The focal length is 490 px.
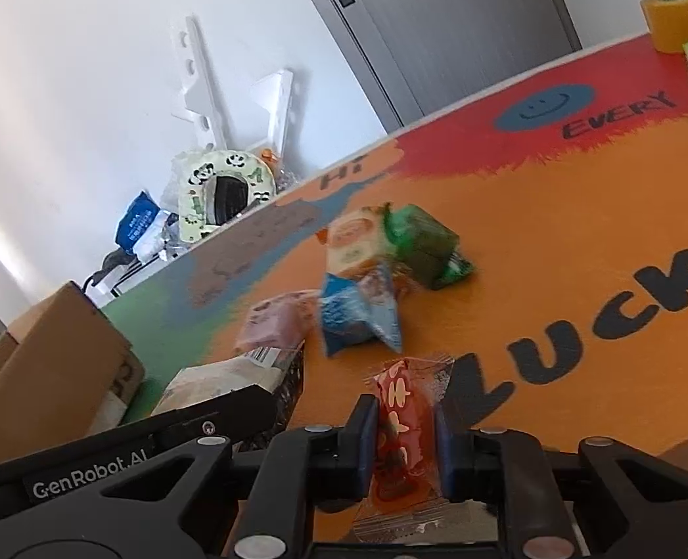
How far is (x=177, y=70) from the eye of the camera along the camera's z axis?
1.765 meters

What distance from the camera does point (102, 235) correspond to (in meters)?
2.195

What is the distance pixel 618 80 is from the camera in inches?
13.57

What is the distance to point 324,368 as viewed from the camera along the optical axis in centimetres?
25.5

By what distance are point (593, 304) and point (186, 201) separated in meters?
1.667

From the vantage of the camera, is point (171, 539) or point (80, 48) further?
point (80, 48)

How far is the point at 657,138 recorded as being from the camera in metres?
0.251

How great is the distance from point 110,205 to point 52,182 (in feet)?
1.141

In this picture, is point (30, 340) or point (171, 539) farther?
point (30, 340)

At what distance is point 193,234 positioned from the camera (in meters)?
1.768

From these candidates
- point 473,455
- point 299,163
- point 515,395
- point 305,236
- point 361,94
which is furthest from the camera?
point 299,163

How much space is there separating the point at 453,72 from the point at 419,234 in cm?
171.5

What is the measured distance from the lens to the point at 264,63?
1745 mm

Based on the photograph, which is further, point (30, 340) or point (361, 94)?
point (361, 94)

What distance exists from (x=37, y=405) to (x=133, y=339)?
0.206m

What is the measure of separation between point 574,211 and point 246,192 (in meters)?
1.621

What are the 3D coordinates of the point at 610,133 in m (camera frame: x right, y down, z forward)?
(0.176, -0.101, 0.286)

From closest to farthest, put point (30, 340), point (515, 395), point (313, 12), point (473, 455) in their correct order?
point (473, 455), point (515, 395), point (30, 340), point (313, 12)

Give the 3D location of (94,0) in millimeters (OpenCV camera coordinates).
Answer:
(-1063, -1133, 1597)

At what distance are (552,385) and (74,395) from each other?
0.298m

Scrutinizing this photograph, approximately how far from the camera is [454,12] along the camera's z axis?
159.9 cm

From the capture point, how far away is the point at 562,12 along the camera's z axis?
5.012ft

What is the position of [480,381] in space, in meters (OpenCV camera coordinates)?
(0.055, 0.041, 0.192)
